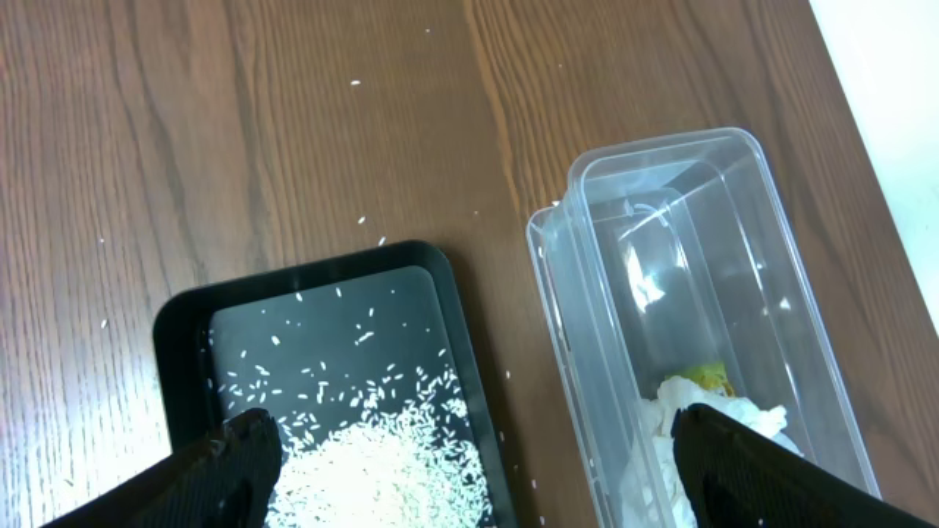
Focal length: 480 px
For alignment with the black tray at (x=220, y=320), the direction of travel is left.
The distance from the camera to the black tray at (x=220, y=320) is thirteen inches.
